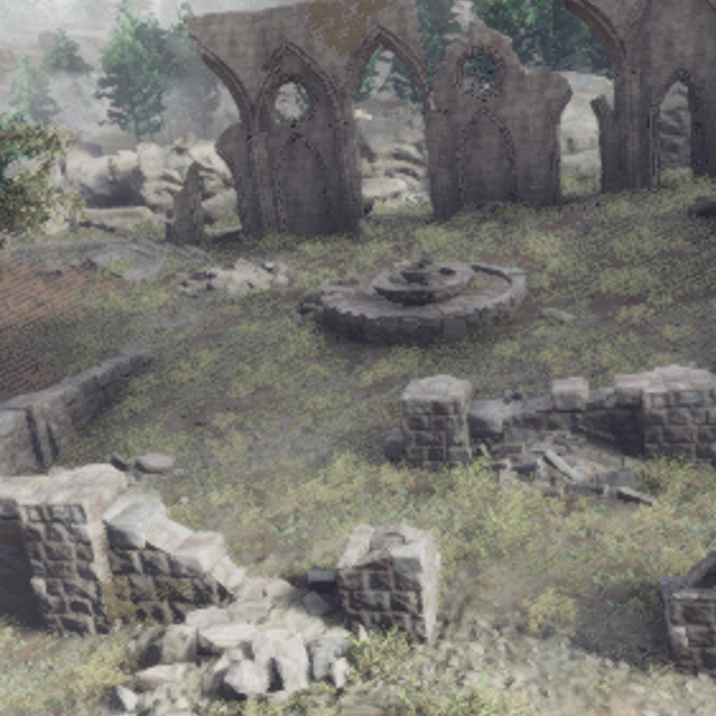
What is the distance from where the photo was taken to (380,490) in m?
16.3

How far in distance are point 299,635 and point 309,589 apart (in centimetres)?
140

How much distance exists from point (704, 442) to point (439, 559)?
19.0ft

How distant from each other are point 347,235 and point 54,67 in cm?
5208

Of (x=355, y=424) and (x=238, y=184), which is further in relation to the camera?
(x=238, y=184)

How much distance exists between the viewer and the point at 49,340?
27042 millimetres

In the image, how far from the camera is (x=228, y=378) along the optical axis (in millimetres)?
22711

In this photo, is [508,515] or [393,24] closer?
[508,515]

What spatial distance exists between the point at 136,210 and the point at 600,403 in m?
41.9

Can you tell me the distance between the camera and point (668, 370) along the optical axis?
53.7ft

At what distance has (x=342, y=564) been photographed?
12.3 meters

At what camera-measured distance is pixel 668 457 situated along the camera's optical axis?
49.9 ft

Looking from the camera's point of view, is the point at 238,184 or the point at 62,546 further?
the point at 238,184

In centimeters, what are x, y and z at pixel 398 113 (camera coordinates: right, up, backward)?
(273, 1691, -5612)

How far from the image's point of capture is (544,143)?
1353 inches

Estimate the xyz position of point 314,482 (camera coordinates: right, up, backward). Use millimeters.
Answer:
(-920, -2563, -16840)

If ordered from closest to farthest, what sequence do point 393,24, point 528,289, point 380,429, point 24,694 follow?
point 24,694 → point 380,429 → point 528,289 → point 393,24

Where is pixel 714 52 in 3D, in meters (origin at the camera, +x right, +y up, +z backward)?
(14.06, 12.12, -32.52)

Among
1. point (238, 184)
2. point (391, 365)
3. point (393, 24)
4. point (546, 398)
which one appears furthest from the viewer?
point (238, 184)

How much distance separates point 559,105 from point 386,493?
23262 millimetres

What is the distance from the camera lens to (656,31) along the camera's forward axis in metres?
32.8

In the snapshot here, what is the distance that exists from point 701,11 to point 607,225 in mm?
10175

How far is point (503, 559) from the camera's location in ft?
44.9
